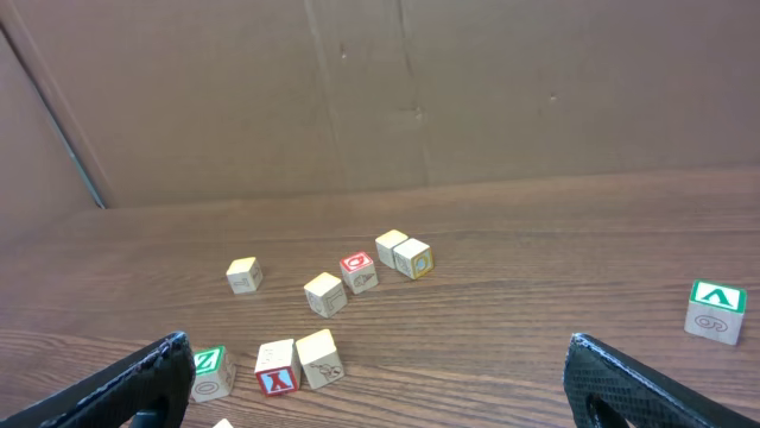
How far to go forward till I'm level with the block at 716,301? Along the tool axis, the block at 716,301 sits beyond the tool tip by 0.154 m.
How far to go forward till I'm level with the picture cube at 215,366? Along the tool axis, the picture cube at 215,366 sits beyond the tool tip by 0.167 m.
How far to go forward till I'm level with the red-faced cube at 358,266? Along the tool axis, the red-faced cube at 358,266 sits beyond the tool tip by 0.282 m.
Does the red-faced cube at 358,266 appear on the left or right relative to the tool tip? The red-faced cube at 358,266 lies to the gripper's left.
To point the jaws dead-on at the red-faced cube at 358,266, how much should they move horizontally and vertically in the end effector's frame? In the tool frame, pointing the fingers straight at the red-faced cube at 358,266 calls for a shift of 0.022 m left and 0.155 m down.
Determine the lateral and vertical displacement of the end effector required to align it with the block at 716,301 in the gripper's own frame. In the gripper's own frame, pointing the fingers straight at the block at 716,301 calls for a shift of 0.244 m right and 0.101 m down.
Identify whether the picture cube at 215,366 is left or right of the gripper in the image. With the gripper as reference, the picture cube at 215,366 sits to the left.
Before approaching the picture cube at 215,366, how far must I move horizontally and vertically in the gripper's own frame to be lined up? To line the gripper up with the picture cube at 215,366 in its own frame, it should move 0.137 m left and 0.181 m down.
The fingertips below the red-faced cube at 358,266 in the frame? Yes.
